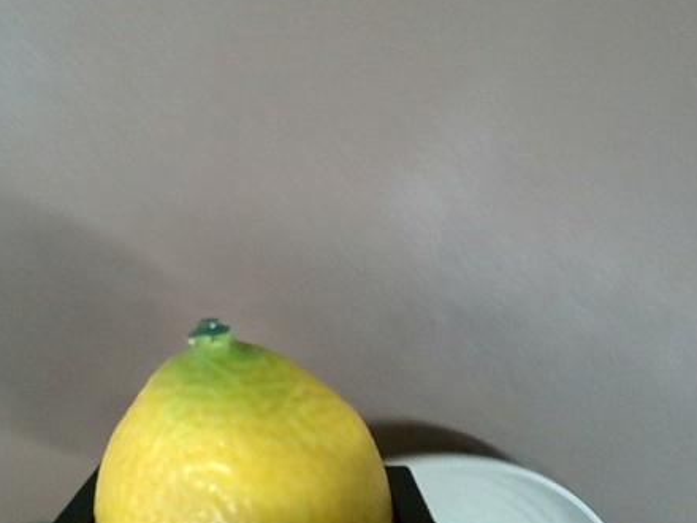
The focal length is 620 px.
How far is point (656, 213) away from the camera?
27.2 cm

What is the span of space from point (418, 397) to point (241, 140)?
12.6cm

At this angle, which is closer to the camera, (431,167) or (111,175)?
(111,175)

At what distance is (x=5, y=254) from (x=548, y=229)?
0.210m

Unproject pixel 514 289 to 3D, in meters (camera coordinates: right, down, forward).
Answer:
(0.068, 0.012, 0.260)

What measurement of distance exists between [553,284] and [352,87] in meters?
0.117

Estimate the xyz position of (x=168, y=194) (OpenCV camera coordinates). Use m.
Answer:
(-0.065, -0.024, 0.219)

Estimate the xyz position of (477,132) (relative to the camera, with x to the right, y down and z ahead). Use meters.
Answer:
(0.050, -0.050, 0.246)

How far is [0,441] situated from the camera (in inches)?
8.52

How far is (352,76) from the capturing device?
0.754ft

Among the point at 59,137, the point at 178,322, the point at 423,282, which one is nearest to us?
the point at 59,137

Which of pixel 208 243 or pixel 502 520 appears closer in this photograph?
pixel 208 243

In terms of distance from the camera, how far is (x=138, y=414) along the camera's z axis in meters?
0.117

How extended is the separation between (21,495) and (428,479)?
0.157 metres

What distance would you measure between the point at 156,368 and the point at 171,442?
127 mm

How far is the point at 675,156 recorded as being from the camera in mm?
270

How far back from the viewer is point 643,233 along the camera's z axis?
272 millimetres

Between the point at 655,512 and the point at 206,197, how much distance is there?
252mm

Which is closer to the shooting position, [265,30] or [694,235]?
[265,30]

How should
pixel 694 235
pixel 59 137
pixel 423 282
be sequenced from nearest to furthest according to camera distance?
pixel 59 137 → pixel 423 282 → pixel 694 235

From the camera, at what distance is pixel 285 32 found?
22.1 centimetres

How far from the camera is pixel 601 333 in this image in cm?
27.4

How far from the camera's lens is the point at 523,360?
0.266m
